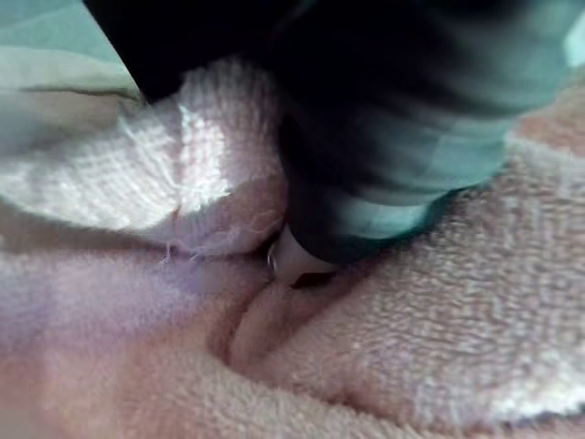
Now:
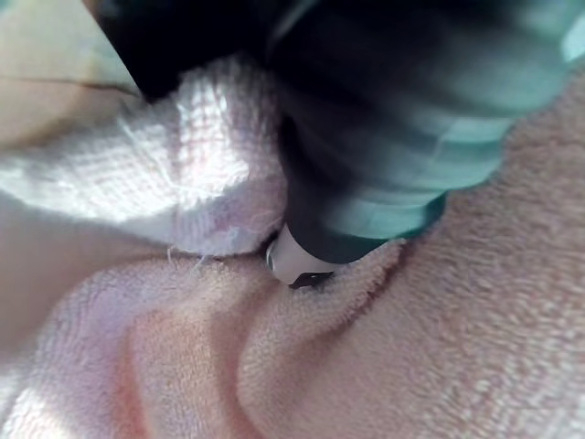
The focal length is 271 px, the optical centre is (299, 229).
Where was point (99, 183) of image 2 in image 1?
moved
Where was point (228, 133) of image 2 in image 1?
moved
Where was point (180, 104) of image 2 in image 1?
moved
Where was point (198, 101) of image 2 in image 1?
moved
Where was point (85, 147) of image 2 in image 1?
moved
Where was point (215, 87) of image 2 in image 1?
moved
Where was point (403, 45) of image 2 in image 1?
on the gripper
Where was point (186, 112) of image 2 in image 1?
moved
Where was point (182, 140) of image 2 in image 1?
moved
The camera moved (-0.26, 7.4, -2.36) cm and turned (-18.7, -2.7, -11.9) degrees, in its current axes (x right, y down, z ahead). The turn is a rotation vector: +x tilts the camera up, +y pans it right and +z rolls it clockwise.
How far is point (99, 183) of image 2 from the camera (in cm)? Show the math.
In image 1: it moved, so can't triangulate
Depth: about 7.8 cm
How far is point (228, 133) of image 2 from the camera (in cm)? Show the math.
In image 1: it moved, so can't triangulate
Depth: about 7.3 cm
